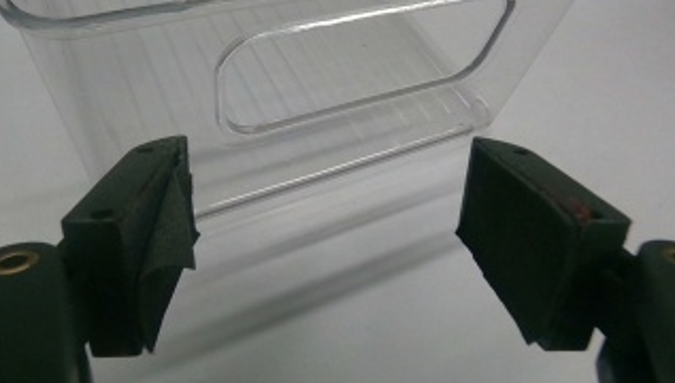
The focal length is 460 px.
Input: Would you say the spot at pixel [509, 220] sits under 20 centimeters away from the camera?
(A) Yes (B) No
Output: A
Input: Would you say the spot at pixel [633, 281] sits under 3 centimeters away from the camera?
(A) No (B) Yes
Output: A
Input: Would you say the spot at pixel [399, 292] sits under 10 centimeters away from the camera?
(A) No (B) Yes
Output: A
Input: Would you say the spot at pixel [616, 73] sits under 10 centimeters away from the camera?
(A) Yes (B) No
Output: B
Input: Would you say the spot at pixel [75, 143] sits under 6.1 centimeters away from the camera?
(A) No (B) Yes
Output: A
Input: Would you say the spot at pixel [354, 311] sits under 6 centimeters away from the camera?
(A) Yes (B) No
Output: B
